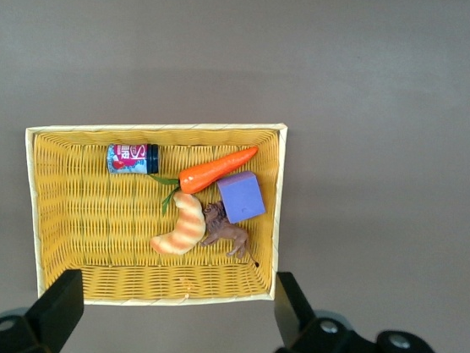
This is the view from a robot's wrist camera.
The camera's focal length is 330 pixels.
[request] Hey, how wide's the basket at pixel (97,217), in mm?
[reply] About 383 millimetres, judging by the image.
